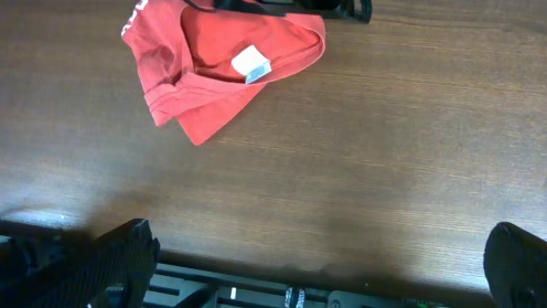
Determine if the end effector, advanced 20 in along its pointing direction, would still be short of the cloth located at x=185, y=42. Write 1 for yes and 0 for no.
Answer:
0
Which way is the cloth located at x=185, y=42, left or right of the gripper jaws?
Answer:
left
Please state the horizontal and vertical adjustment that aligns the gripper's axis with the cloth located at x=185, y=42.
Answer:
6.4 in left, 1.4 in down
